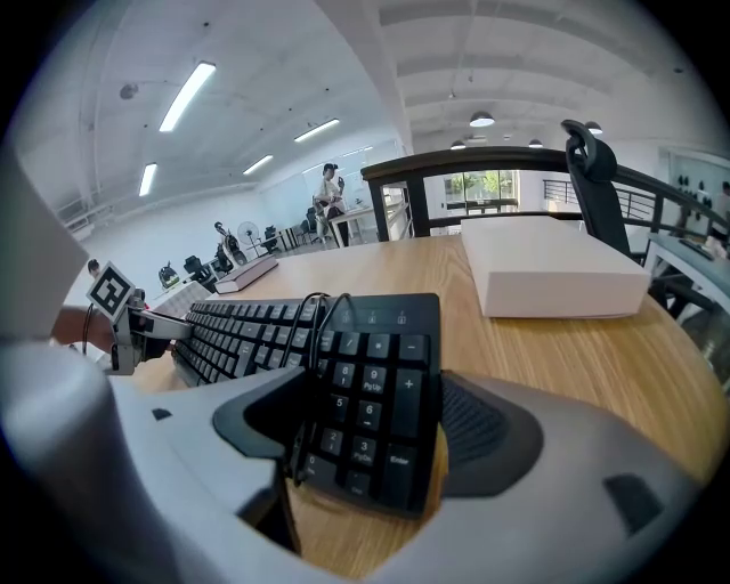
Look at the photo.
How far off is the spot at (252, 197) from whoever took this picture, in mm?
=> 5083 millimeters
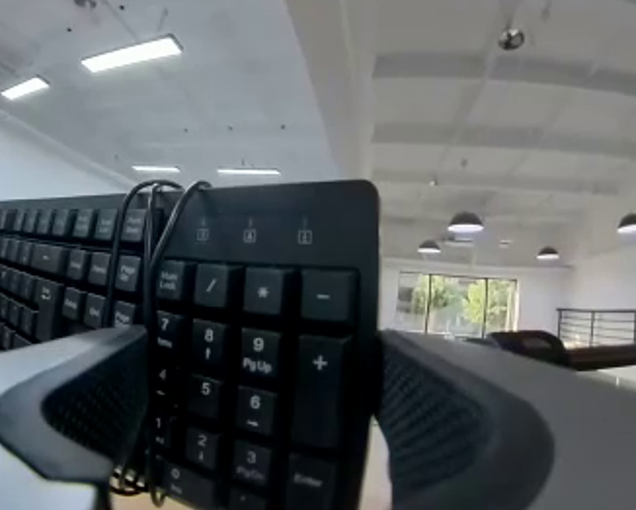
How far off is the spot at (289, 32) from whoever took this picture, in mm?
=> 2529 millimeters
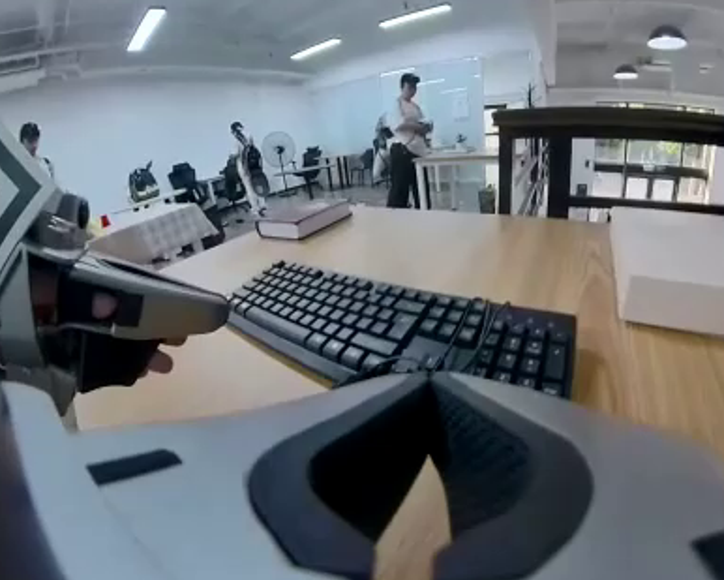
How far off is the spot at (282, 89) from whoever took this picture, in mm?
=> 5523 millimeters
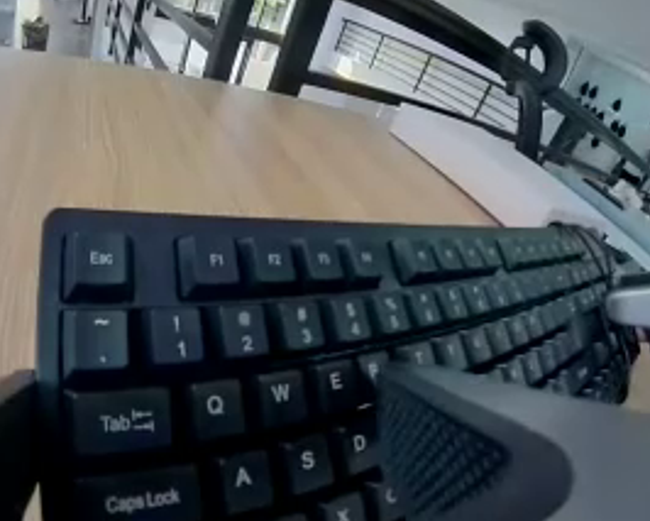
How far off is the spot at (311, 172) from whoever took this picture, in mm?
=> 366 millimeters
